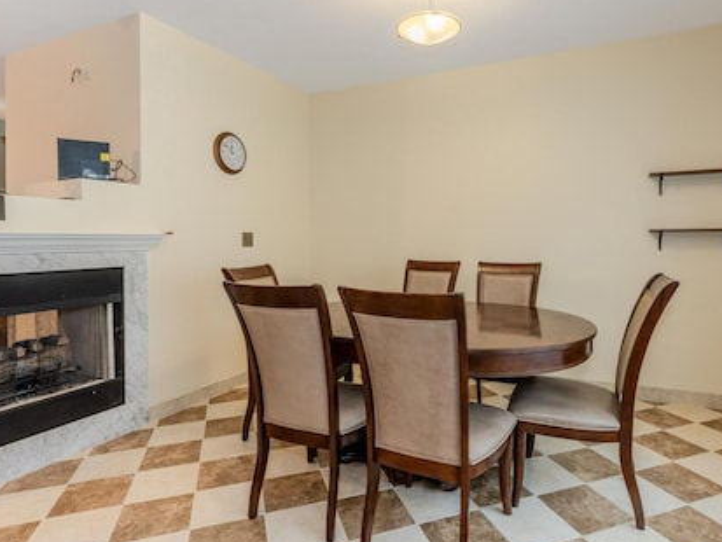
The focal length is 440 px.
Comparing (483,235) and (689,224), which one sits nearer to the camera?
(689,224)

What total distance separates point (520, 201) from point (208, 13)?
2547 mm

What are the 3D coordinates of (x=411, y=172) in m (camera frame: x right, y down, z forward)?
(0.47, -0.89, 3.86)

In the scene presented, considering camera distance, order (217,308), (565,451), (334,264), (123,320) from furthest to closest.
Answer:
(334,264), (217,308), (123,320), (565,451)

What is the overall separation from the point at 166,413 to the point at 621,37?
4.09 meters

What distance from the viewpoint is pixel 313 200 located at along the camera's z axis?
4410mm

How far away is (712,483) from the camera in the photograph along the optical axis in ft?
6.69

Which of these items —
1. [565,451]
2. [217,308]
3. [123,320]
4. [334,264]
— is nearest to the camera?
[565,451]

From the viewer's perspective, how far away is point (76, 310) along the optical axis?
283 centimetres

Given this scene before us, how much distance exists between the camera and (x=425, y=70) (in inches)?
143

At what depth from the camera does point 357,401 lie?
203 centimetres

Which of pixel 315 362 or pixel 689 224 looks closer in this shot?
pixel 315 362

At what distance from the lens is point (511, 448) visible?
191 cm

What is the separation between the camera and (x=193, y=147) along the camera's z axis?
3235 mm

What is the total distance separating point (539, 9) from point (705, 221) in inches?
70.8

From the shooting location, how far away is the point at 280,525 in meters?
1.96

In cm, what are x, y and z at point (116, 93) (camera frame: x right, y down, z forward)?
(-158, -118, 299)

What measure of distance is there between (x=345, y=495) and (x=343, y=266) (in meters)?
2.40

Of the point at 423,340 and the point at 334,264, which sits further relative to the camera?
the point at 334,264

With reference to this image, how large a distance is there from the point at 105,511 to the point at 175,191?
1.89 meters

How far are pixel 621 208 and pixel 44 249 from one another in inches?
143

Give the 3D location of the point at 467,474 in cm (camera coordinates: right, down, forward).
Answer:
(37, 69, 154)

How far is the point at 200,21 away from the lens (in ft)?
9.56
